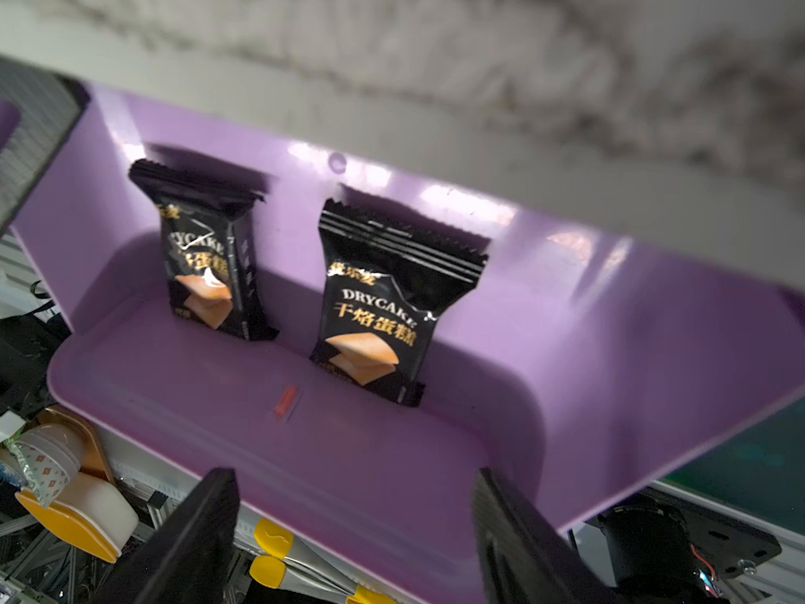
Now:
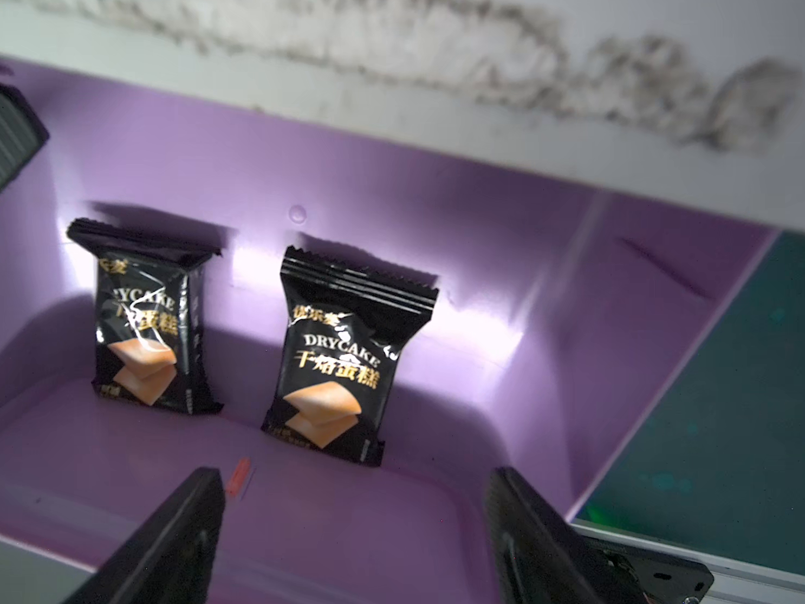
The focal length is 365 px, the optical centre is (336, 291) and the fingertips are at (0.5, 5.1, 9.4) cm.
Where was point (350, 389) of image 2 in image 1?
[388, 341]
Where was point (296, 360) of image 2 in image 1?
[335, 310]
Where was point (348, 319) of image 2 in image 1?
[385, 280]
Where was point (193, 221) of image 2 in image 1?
[238, 167]
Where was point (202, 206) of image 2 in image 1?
[246, 153]
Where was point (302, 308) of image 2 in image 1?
[339, 264]
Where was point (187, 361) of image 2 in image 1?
[240, 298]
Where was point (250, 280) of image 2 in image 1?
[293, 226]
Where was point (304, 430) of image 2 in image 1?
[346, 368]
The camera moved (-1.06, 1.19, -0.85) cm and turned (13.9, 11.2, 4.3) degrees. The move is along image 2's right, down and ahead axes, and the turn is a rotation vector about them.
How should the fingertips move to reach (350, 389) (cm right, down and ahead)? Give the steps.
In image 1: (388, 341)
Lens distortion: small, but non-square pixels can throw off triangulation
Depth ≈ 15.4 cm
Right of the camera ≈ 0.6 cm
Down from the camera ≈ 3.9 cm
Offset = (right, down, depth) − fingertips = (0.6, 3.9, 15.4) − (0.5, 5.1, 9.4) = (0.1, -1.2, 6.0) cm
Between the fingers? no
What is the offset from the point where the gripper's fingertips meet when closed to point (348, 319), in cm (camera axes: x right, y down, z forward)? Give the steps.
In image 1: (385, 280)
Lens distortion: small, but non-square pixels can throw off triangulation
Depth ≈ 14.5 cm
Right of the camera = (x − centre x) × depth ÷ focal length = (348 − 336) × 14.5 ÷ 365 = 0.5 cm
Down from the camera = (y − centre y) × depth ÷ focal length = (319 − 291) × 14.5 ÷ 365 = 1.1 cm
Offset = (right, down, depth) − fingertips = (0.5, 1.1, 14.5) − (0.5, 5.1, 9.4) = (0.0, -4.0, 5.1) cm
Between the fingers? no
